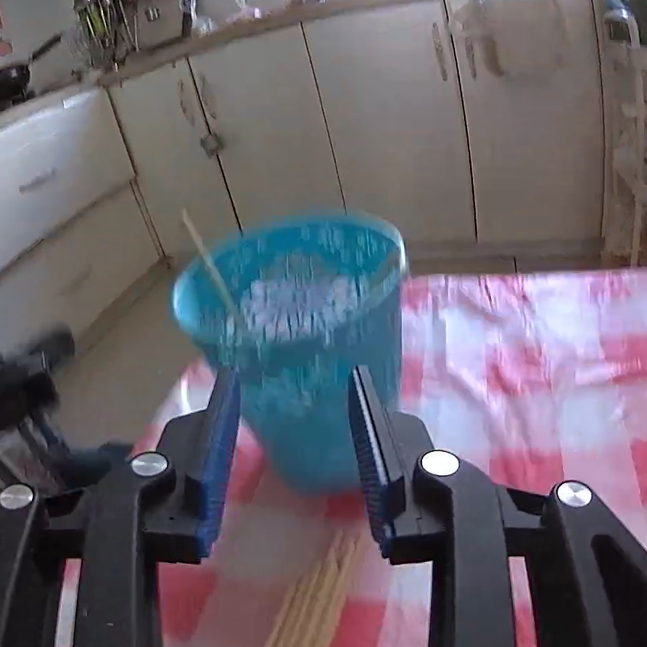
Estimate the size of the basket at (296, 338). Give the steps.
Physical size ≈ 17.7 cm
Opposite edges: (277, 471), (293, 216)
Apparent size = √((293 - 277)² + (471 - 216)²) = 256 px
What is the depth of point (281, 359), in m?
0.207
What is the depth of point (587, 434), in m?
0.255
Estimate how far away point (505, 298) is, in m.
0.412
